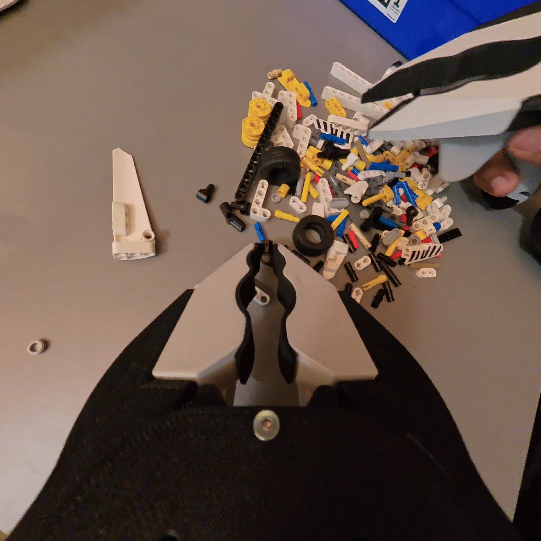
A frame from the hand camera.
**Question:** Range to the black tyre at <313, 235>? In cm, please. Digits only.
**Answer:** 18.1

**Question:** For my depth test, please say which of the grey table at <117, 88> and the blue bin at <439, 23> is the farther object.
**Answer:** blue bin

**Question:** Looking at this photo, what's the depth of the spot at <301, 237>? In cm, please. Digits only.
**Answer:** 16.4

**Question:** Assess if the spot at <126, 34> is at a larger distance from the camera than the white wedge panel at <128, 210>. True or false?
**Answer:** true

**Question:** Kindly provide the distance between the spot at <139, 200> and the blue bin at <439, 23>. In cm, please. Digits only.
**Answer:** 31.8

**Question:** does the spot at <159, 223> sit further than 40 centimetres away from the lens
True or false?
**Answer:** false

